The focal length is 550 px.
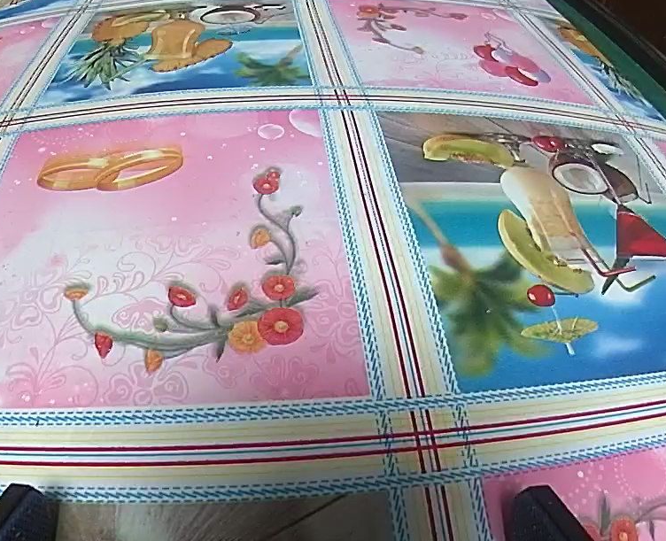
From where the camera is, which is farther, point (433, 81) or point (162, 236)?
point (433, 81)

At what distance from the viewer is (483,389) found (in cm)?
13.3

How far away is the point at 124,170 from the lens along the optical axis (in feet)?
0.59

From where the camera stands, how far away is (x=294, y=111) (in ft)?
0.70

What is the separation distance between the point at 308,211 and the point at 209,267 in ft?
0.12

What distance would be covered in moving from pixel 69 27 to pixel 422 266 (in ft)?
0.85

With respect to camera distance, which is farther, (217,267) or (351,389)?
(217,267)

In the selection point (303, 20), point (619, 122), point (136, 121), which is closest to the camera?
point (136, 121)

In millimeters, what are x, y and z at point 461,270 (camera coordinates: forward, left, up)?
(160, -39, 0)

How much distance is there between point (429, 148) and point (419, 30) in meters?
0.12

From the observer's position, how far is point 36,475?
0.349 feet

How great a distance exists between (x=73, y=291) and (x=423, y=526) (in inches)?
4.44

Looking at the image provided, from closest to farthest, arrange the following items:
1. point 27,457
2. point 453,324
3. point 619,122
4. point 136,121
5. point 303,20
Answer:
point 27,457 < point 453,324 < point 136,121 < point 619,122 < point 303,20

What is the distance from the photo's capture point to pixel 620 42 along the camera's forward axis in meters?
0.32

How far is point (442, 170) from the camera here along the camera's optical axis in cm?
19.4

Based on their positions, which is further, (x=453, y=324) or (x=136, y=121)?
(x=136, y=121)

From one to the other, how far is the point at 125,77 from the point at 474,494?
8.74 inches

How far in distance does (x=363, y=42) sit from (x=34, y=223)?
0.609ft

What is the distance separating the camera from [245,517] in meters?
0.11

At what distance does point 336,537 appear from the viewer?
10.5cm

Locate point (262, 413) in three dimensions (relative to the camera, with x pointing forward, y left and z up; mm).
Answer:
(124, 16, -33)

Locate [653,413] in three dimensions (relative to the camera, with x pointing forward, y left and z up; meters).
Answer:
(0.131, -0.091, -0.037)

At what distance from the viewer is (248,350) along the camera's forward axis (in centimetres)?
13.6
